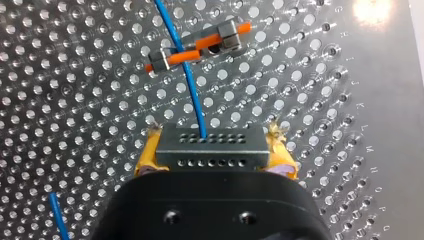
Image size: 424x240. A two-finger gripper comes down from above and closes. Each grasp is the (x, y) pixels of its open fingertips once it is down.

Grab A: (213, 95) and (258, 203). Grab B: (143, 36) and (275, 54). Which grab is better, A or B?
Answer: B

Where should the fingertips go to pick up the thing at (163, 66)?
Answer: [[194, 8], [218, 81]]

